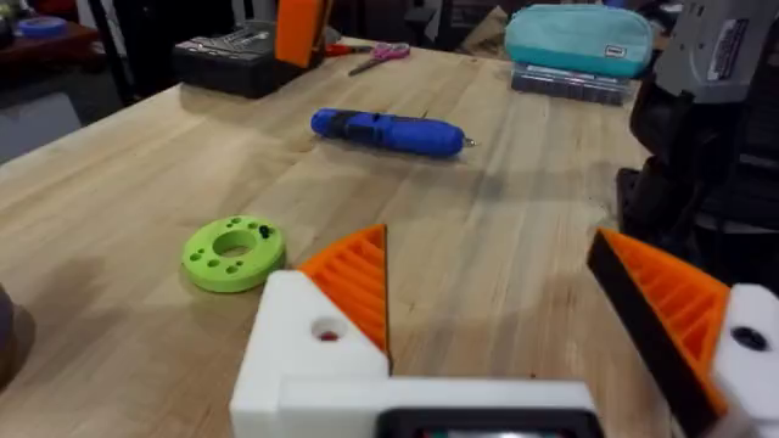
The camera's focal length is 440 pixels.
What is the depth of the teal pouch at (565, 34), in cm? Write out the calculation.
True size ≈ 23.2 cm
Edges: (508, 26), (651, 47)
Apparent size = √((651 − 508)² + (47 − 26)²) = 145 px
Depth = focal length × true size / apparent size = 440 × 23.2 / 145 = 70.4 cm
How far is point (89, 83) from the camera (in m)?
2.850
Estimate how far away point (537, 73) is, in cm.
75.5
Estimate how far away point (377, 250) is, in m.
0.173
